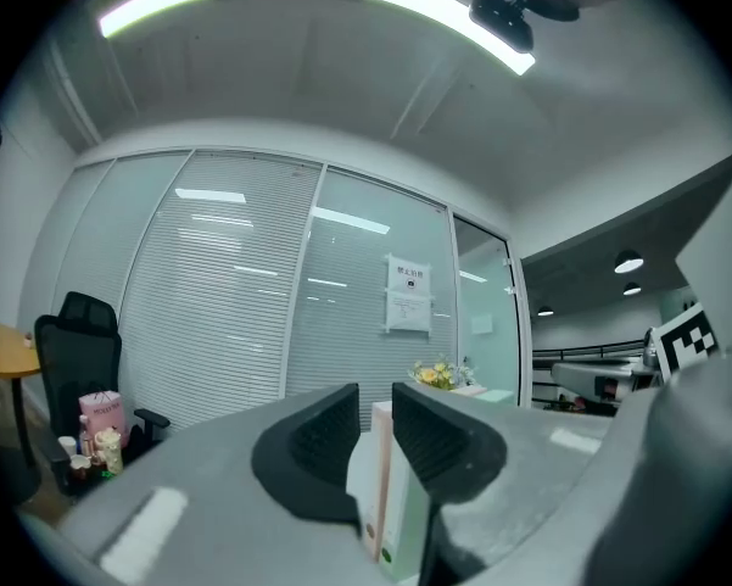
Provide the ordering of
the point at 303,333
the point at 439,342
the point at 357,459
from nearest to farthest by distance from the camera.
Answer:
the point at 357,459, the point at 303,333, the point at 439,342

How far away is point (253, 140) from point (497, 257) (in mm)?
2530

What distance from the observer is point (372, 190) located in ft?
4.08

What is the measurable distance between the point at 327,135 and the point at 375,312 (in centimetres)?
149.2

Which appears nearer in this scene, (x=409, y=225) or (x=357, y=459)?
(x=357, y=459)

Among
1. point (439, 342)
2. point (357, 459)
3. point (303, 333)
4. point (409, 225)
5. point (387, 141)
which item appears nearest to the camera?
point (357, 459)

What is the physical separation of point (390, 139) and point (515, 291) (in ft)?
6.42

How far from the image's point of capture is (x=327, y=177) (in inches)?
45.35

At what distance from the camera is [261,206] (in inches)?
38.12

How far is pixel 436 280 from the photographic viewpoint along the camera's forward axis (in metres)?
1.22

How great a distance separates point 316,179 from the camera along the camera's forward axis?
3.691 feet

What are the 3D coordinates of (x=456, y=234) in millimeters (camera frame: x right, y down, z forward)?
(817, -536, 1523)

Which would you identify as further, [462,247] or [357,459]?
[462,247]

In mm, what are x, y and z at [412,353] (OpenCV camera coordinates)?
(276, 366, 1048)

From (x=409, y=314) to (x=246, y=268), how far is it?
0.95 meters

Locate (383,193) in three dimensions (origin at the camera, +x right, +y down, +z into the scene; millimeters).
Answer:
(124, -748, 1267)

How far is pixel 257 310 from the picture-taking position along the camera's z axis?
84.6 centimetres

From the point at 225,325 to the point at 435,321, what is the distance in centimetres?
120.3

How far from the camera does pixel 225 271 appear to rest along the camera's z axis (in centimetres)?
83.4

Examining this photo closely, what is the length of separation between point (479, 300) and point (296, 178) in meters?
2.03

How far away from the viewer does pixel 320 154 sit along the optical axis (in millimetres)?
1183

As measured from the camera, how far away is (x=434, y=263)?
1248 millimetres
